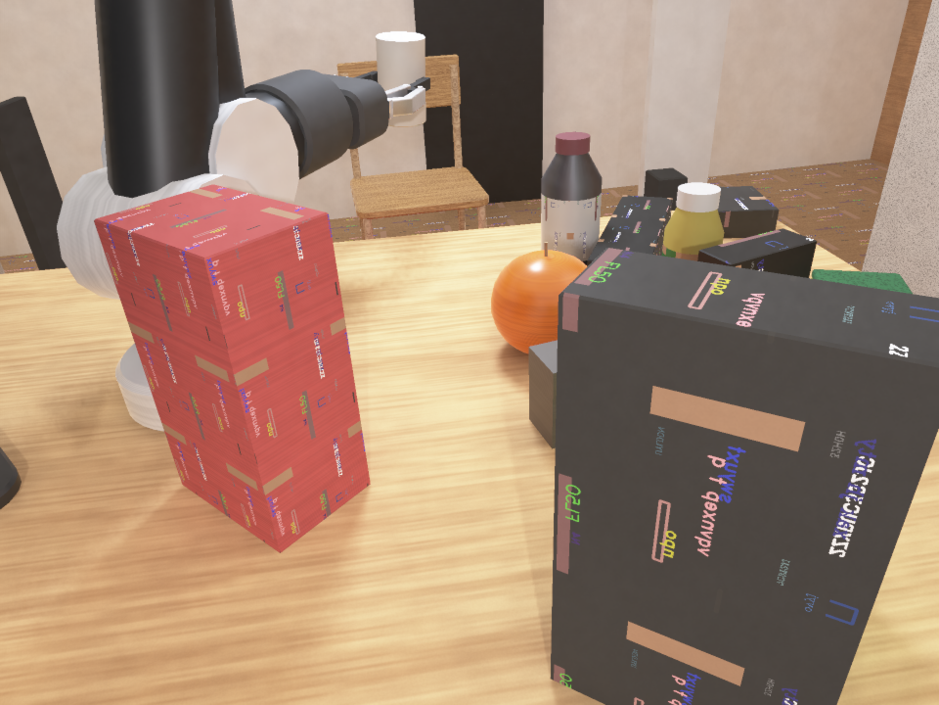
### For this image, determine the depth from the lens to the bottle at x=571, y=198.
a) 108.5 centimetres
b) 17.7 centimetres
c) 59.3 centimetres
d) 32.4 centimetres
c) 59.3 centimetres

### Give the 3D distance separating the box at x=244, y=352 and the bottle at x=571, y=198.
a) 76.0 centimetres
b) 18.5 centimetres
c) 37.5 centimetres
c) 37.5 centimetres

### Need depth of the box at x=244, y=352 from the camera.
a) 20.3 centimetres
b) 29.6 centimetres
b) 29.6 centimetres

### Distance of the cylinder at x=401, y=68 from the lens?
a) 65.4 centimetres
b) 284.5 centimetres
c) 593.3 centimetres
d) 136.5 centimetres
a) 65.4 centimetres

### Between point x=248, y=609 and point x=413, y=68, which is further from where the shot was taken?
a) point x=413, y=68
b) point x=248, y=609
a) point x=413, y=68

